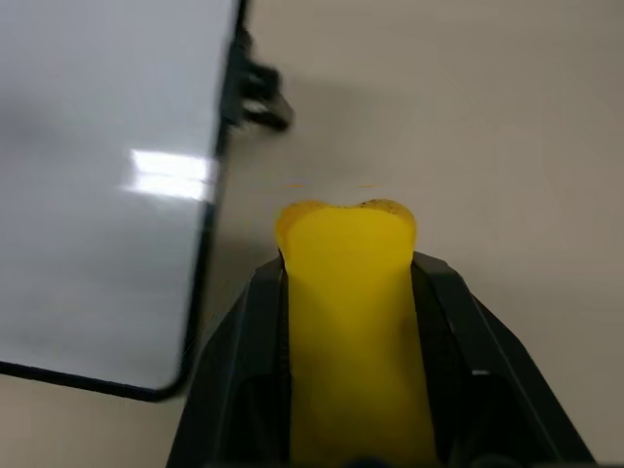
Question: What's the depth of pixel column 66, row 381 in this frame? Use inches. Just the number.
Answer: 5.6

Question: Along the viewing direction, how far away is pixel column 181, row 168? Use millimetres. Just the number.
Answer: 147

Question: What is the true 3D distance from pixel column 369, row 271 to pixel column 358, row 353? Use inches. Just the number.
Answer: 0.7

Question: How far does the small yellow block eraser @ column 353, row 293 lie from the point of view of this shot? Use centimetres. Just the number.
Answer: 8.3

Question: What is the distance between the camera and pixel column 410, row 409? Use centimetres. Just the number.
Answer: 7.4

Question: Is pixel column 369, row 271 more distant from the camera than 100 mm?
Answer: nope

